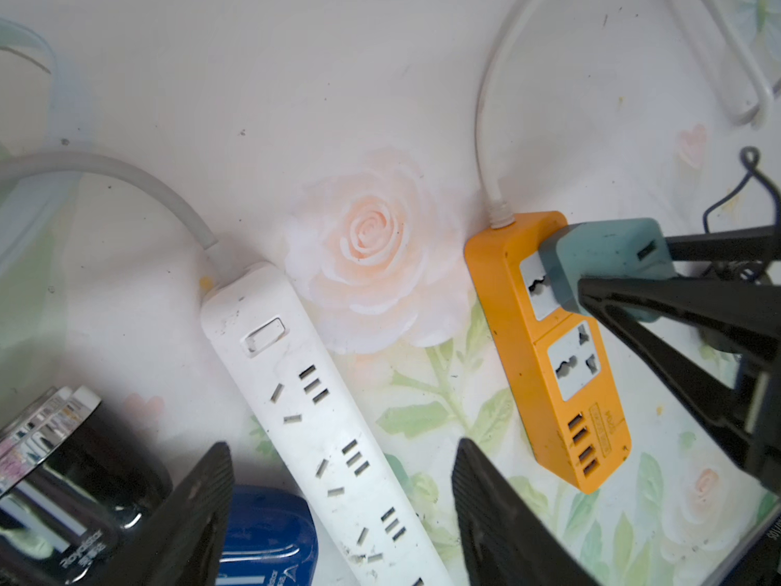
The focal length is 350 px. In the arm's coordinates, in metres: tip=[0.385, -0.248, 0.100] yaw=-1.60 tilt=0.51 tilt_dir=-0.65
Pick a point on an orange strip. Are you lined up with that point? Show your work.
Orange strip: pixel (559, 378)
Spot straight below the gripper: (302, 377)
Gap right in the picture ≈ 0.151 m
Gap up in the picture ≈ -0.018 m
Picture right, in the arm's axes = (cos(yaw), sin(yaw)) = (cos(-1.60), sin(-1.60)) = (-0.029, -1.000)
Picture up, in the arm's axes = (-sin(yaw), cos(yaw)) = (1.000, -0.029)
Move = gap right × picture right + gap up × picture up = 0.151 × (-0.029, -1.000) + (-0.018) × (1.000, -0.029) = (-0.022, -0.150) m
Target = tip + move = (0.385, -0.248) + (-0.022, -0.150) = (0.363, -0.398) m
Length of the move = √((-0.022)² + (-0.150)²) = 0.152 m
Lined up (within 0.02 m)? 0.152 ≥ 0.02, so no
